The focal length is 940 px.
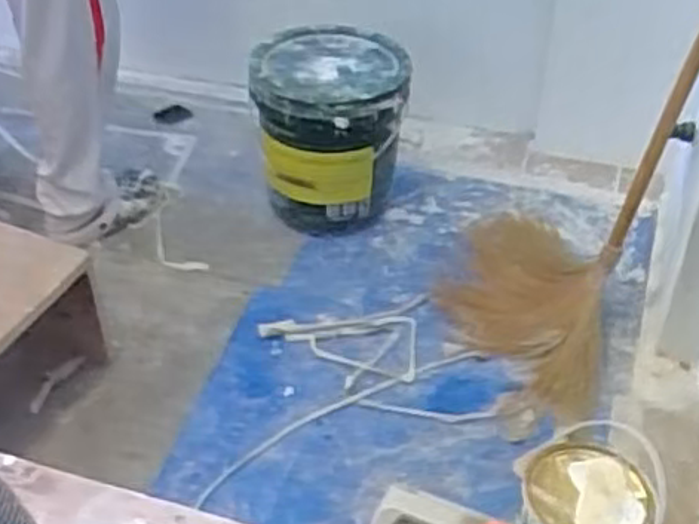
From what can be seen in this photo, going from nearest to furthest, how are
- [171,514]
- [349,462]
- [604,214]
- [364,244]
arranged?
[171,514] < [349,462] < [364,244] < [604,214]

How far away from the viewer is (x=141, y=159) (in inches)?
78.62

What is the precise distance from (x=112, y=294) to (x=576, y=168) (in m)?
1.046

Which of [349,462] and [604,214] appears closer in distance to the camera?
[349,462]

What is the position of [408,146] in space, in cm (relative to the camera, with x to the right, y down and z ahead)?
(13.5, -26.4, 214.6)

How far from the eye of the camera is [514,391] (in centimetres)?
156.6

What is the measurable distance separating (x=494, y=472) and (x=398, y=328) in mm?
331

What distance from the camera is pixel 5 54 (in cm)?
163.1

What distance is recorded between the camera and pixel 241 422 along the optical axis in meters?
1.519

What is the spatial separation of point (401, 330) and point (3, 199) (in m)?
0.844

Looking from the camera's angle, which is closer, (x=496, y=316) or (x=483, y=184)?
(x=496, y=316)

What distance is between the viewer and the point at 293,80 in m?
1.727

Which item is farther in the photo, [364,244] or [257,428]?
[364,244]

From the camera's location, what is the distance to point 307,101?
1.655 metres

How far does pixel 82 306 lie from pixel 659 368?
101.3 centimetres

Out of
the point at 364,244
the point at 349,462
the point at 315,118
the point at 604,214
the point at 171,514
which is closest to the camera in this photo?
the point at 171,514

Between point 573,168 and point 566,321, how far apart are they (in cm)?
53.3

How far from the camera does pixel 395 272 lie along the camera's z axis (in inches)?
70.77

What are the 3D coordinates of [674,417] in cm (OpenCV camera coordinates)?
(53.0, 25.4, 154.0)

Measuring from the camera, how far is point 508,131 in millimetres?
2228

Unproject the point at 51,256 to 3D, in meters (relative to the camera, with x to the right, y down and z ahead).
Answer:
(-0.426, -0.009, 1.333)

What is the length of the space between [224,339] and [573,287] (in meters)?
0.644

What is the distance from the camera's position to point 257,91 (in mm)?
1628
